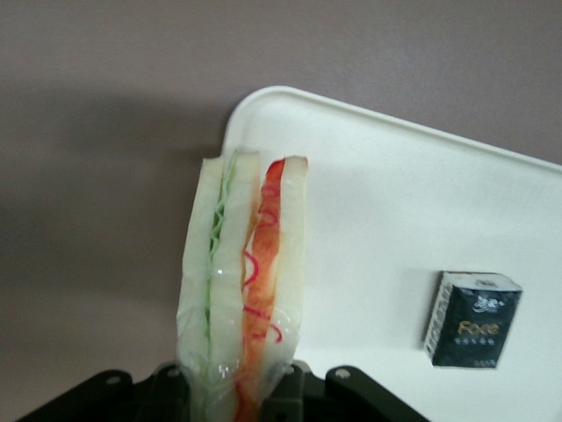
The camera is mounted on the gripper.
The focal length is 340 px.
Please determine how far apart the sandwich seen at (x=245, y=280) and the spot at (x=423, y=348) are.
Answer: 9.1 inches
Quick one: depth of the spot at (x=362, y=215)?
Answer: 9.9 inches
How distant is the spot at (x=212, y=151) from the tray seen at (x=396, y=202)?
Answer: 5.4 inches
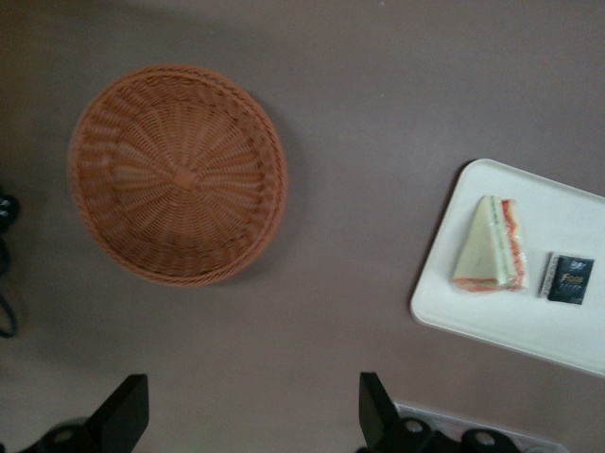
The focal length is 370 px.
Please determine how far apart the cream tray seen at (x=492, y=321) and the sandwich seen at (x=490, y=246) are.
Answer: 5.9 inches
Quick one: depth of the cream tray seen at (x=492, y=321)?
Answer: 22.9 inches
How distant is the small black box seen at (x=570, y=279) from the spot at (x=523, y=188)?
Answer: 6.1 inches
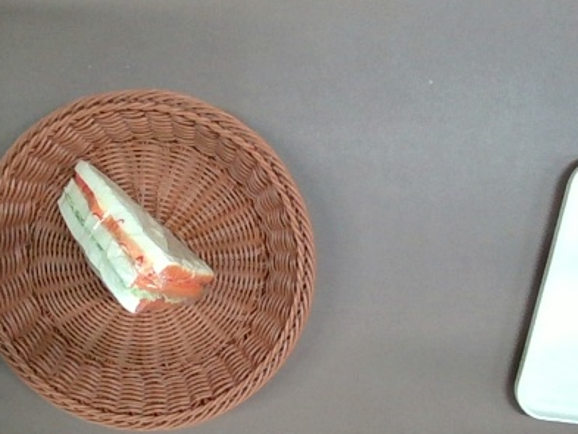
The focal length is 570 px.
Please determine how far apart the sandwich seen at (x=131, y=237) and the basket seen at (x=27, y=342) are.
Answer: 6.4 inches
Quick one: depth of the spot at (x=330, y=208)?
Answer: 21.4 inches
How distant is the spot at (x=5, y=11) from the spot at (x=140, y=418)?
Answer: 14.8 inches
